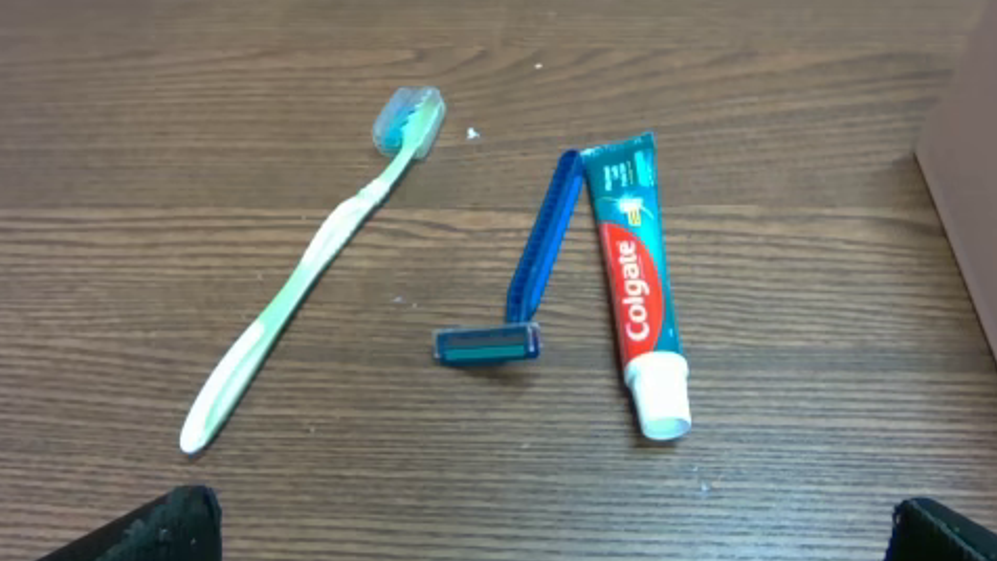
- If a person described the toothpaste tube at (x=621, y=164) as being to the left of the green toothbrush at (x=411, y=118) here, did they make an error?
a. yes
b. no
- a
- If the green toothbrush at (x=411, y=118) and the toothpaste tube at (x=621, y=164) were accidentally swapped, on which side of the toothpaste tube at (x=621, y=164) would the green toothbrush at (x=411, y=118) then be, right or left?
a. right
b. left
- a
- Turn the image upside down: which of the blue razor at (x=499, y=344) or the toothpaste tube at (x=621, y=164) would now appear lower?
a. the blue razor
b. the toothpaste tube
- b
